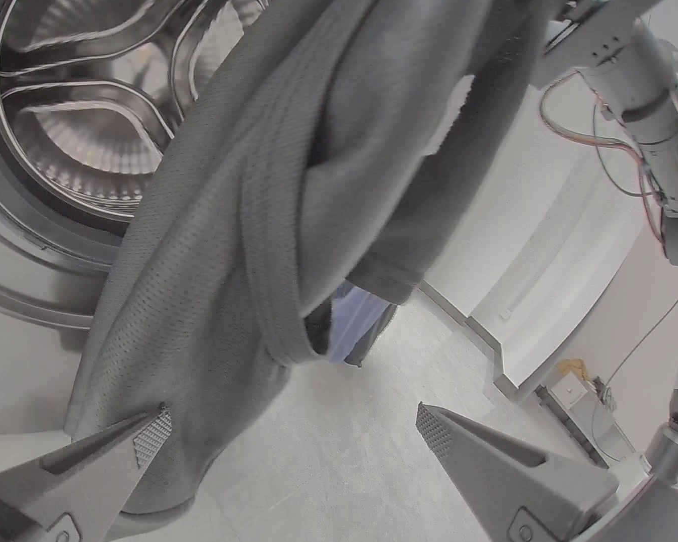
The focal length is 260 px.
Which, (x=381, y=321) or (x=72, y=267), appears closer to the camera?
(x=72, y=267)

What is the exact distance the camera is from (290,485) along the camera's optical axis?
0.376 metres

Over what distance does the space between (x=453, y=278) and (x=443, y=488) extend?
1843 millimetres

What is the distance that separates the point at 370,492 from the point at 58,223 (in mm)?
669

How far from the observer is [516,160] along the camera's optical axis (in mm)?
1909

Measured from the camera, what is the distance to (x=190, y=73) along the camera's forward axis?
310 millimetres

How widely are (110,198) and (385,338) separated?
43.20 inches

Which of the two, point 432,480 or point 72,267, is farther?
point 432,480

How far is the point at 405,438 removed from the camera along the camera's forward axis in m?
0.665

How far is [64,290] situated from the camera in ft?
0.455

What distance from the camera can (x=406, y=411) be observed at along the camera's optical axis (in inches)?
30.84

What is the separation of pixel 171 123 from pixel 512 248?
2.330 m

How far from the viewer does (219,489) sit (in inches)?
11.81

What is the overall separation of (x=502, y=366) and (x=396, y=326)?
0.948 metres

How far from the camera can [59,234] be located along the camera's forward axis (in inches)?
4.68

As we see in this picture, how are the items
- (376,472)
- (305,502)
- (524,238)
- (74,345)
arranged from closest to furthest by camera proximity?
(74,345), (305,502), (376,472), (524,238)

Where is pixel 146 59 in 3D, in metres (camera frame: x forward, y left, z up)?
(0.250, 0.262, 0.319)

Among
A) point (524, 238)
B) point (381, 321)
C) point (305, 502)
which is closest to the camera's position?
point (305, 502)

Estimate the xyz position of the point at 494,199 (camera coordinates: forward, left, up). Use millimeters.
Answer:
(2019, -1292, 581)

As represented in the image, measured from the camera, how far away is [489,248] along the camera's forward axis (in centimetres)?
205.3

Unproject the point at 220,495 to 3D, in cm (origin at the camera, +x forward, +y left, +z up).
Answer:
(29.1, 16.6, -34.9)

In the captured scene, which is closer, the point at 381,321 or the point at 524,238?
the point at 381,321

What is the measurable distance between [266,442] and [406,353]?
2.779 feet
